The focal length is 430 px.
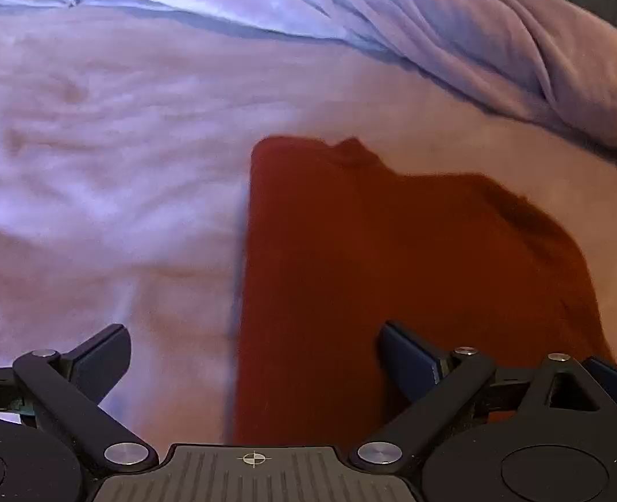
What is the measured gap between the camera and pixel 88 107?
31.4 cm

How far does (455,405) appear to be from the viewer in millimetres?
80

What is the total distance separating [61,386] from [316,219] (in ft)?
0.50

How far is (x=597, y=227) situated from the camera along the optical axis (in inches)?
13.58

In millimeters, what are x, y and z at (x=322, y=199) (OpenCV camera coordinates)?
(7, -26, 222)

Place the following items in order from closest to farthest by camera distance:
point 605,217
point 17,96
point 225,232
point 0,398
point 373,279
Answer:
point 0,398, point 373,279, point 225,232, point 17,96, point 605,217

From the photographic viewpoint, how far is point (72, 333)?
0.19m

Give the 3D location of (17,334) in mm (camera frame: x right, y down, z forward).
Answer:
(-146, 46, 179)

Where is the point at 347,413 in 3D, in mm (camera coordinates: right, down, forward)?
(14, 55, 139)

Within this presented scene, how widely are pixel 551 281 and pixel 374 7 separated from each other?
15.84 inches

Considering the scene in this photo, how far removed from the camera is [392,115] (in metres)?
0.39

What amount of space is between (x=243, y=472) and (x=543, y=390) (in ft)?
0.22

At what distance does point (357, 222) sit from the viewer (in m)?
0.22

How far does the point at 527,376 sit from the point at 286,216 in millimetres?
143

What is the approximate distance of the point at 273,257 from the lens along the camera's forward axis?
19.5cm

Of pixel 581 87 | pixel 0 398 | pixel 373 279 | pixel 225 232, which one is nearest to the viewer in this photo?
pixel 0 398

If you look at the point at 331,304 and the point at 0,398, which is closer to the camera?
the point at 0,398

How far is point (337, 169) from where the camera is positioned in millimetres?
248

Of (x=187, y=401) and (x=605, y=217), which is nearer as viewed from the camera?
(x=187, y=401)

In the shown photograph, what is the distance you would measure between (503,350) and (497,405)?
0.09 meters

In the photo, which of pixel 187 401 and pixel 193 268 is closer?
pixel 187 401

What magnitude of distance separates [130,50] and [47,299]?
12.46 inches

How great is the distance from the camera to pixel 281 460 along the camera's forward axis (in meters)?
0.06
